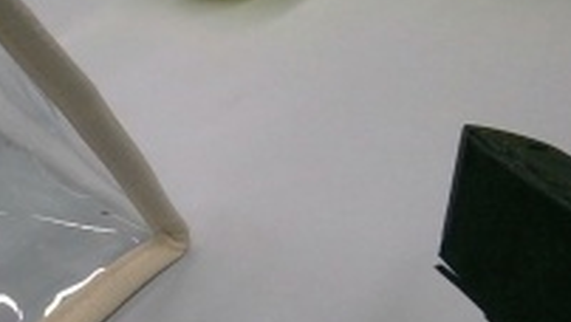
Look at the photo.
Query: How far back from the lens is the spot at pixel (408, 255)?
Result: Maybe 18.6 centimetres.
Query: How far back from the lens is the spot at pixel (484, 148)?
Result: Maybe 9.9 centimetres.
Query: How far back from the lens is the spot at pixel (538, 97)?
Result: Maybe 25.0 centimetres.
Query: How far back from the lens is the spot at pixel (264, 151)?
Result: Maybe 22.7 centimetres.
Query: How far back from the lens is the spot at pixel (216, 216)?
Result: Maybe 20.0 centimetres.
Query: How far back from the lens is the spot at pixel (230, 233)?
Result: Maybe 19.4 centimetres.
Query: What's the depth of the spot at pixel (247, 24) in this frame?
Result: Looks like 31.1 centimetres.
